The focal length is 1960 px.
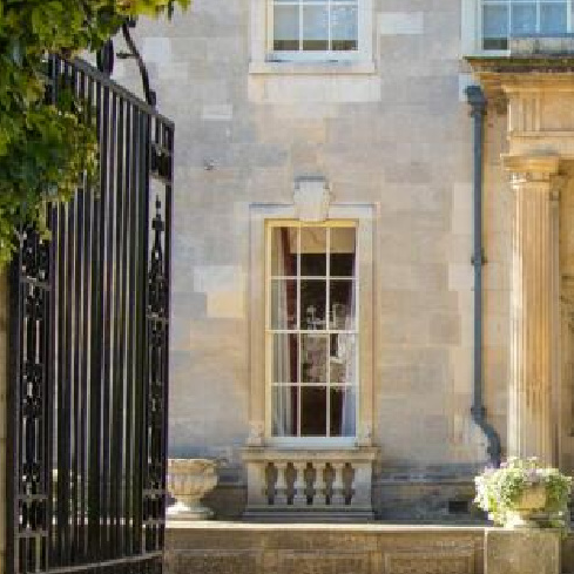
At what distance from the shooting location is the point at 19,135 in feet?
18.7

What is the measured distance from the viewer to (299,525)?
1962 cm

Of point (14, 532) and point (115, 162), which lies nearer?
point (14, 532)

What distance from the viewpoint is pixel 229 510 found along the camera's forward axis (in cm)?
2198

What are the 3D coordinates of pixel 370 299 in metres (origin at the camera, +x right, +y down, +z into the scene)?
(0.94, 0.15, 22.31)

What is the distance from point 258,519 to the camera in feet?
71.3

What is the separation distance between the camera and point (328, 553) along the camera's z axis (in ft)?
62.2

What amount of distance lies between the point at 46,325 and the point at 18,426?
42cm

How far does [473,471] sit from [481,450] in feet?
0.85

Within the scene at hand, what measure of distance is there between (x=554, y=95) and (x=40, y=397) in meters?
15.0

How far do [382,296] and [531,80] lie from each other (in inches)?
129

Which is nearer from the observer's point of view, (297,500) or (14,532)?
(14,532)

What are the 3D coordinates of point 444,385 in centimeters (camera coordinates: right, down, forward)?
(178, 111, 2214)

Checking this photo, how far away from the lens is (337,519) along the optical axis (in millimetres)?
21655

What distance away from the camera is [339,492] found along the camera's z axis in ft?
71.9

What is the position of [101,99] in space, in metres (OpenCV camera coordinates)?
(-0.63, -0.64, 6.85)

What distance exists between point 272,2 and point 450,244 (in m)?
3.45

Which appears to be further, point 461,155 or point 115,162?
point 461,155

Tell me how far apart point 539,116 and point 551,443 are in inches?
135

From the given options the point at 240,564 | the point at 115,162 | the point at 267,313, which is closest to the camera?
the point at 115,162

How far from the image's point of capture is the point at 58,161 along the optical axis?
5802 millimetres

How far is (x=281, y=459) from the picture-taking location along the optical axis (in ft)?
72.5

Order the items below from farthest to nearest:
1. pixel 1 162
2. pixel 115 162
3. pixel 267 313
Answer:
pixel 267 313, pixel 115 162, pixel 1 162
